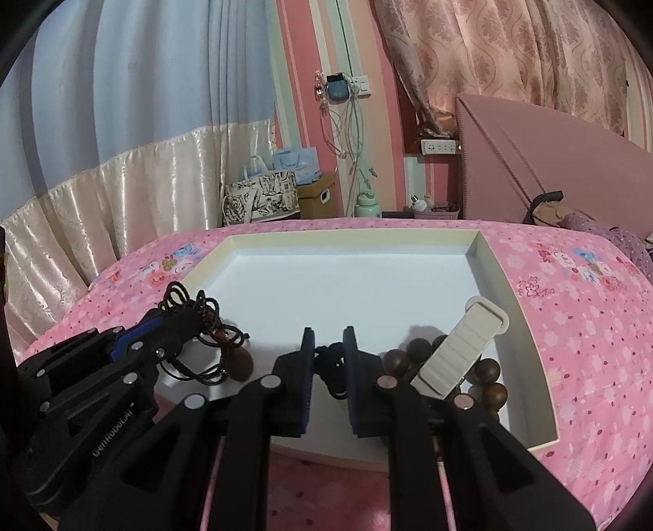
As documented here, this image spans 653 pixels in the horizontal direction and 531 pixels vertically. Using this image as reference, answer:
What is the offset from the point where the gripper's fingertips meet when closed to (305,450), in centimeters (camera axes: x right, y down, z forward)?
(-1.1, 5.0, -3.3)

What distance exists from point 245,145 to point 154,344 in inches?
37.97

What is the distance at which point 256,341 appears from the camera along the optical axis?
0.20 m

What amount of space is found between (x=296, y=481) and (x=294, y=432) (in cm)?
8.0

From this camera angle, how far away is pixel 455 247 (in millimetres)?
261

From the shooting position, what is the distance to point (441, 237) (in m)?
0.26

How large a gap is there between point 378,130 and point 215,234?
31.13 inches

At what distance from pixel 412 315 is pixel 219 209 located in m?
0.61

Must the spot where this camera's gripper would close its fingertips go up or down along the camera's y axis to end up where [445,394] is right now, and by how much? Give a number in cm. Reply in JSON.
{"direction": "down", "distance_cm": 2.6}

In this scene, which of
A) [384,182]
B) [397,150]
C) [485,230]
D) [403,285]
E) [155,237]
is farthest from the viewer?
[384,182]

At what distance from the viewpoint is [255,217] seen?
2.351ft

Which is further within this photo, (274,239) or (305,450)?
(274,239)

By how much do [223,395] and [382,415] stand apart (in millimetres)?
141

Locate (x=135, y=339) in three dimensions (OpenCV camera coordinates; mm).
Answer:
(-95, 35, 95)

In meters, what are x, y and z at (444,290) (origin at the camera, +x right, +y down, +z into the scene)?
(0.112, 0.020, 0.221)

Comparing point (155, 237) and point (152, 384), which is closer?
point (152, 384)

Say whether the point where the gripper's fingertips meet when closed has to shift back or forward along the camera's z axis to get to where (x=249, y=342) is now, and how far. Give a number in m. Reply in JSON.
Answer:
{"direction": "forward", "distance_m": 0.075}

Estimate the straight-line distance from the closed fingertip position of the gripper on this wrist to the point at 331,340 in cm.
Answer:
6.9

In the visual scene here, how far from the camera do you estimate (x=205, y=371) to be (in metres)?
0.17

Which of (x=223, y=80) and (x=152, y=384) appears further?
(x=223, y=80)

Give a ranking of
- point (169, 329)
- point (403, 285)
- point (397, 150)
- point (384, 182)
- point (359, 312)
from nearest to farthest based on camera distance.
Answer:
point (169, 329) → point (359, 312) → point (403, 285) → point (397, 150) → point (384, 182)

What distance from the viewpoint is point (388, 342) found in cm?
18.3

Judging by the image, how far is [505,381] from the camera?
127 millimetres

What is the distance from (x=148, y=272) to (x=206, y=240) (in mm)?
113

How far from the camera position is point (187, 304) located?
0.440 feet

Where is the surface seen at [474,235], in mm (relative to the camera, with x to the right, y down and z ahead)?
(166, -38, 246)

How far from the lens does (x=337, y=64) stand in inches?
29.87
